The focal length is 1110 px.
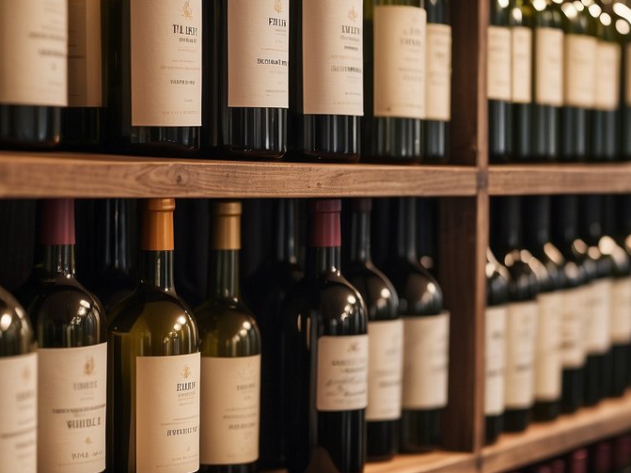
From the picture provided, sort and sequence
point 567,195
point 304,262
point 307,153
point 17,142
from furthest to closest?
point 567,195 > point 304,262 > point 307,153 > point 17,142

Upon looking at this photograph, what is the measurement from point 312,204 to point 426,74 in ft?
0.87

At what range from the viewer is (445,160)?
60.6 inches

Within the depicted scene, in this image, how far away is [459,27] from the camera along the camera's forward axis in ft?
5.05

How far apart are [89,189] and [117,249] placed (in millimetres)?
312

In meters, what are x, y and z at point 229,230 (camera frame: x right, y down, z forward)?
(-0.10, -0.01, 1.26)

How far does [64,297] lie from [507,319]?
79 cm

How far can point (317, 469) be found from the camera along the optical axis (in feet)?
4.39

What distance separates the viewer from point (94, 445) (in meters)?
1.10

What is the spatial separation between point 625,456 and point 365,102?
0.95 m

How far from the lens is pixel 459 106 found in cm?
154

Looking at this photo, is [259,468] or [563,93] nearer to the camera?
[259,468]

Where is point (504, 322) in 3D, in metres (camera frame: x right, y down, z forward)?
(0.28, 0.13, 1.64)

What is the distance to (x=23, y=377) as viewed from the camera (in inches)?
39.1

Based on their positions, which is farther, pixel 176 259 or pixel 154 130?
pixel 176 259

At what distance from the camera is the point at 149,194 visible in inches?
41.4

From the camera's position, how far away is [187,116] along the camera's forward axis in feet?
3.71

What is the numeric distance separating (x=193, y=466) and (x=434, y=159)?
1.82ft

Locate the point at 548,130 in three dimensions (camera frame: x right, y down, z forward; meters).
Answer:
(0.36, -0.17, 1.72)

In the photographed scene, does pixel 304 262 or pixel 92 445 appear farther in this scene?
pixel 304 262

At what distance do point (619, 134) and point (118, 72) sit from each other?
3.54ft

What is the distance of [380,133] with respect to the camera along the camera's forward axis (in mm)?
1409

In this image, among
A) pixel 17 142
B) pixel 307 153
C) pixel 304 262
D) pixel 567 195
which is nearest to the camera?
pixel 17 142
